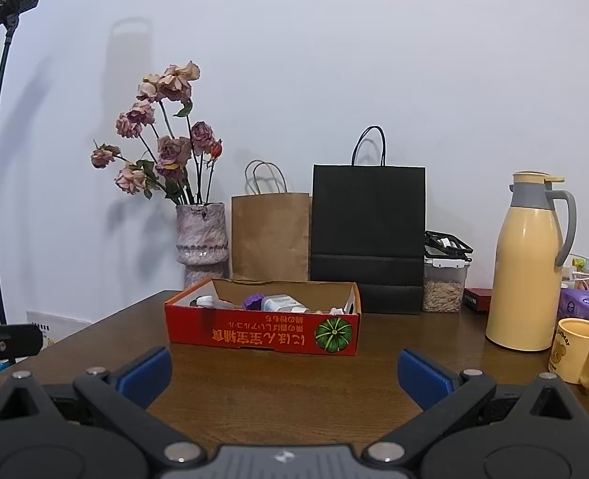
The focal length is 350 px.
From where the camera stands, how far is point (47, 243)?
1045mm

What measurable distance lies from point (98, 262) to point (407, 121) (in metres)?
1.014

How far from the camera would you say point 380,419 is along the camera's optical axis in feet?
1.126

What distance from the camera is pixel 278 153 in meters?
0.867

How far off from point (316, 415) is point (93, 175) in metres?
1.008

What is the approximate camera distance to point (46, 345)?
1.083m

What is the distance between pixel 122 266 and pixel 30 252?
0.506 meters

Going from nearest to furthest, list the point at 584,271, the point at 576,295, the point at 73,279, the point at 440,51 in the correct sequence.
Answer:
the point at 576,295 < the point at 584,271 < the point at 440,51 < the point at 73,279

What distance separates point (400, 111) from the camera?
2.626ft

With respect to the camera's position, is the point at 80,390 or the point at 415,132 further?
the point at 415,132

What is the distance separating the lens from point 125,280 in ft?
3.249

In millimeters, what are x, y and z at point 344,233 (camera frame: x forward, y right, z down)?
(749, 109, -13)

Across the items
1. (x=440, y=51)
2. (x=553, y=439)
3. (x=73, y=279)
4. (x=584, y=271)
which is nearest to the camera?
(x=553, y=439)

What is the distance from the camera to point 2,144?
41.63 inches

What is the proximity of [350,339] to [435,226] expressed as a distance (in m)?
0.443

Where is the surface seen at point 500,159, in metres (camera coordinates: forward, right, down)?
(0.764, 0.528, -0.214)

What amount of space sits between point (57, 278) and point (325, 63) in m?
1.140

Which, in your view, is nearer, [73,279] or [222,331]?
[222,331]

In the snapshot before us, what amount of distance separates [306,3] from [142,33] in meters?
0.528

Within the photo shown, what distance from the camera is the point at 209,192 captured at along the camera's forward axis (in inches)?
35.84

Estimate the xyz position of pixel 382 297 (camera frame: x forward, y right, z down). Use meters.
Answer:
(0.735, 0.194, 0.124)

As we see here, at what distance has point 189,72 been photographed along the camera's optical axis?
1.932 ft

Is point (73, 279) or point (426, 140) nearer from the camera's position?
point (426, 140)
